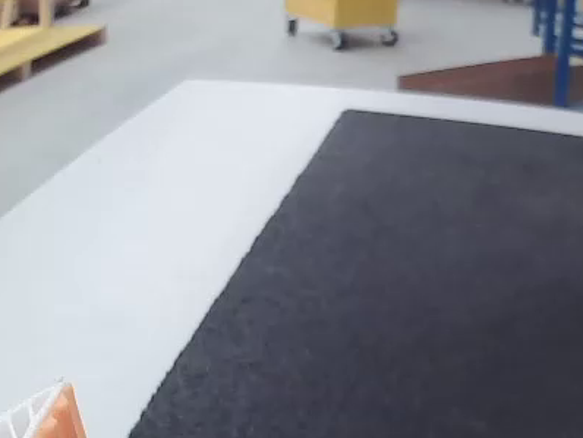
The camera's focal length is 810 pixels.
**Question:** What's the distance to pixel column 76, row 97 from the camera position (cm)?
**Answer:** The depth is 274cm.

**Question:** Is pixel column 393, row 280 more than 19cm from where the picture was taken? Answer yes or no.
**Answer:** yes

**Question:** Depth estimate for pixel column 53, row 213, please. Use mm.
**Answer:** That's 566mm.

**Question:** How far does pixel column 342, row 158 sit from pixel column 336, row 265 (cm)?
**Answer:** It comes to 14cm.

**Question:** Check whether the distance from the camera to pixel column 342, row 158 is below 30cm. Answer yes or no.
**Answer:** no

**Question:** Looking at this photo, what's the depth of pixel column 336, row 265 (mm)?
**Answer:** I'd estimate 472mm.

